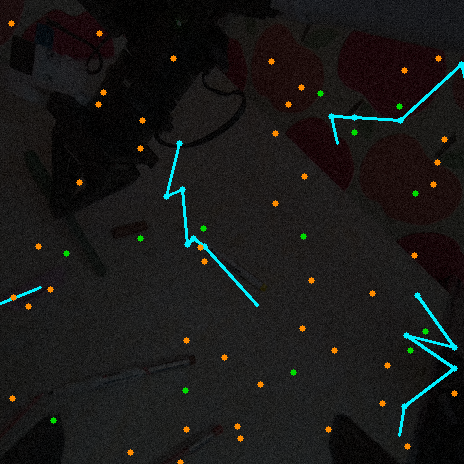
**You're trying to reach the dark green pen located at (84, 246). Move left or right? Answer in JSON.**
{"value": "left"}

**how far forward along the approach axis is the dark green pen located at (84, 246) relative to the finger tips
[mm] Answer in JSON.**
{"value_mm": 230}

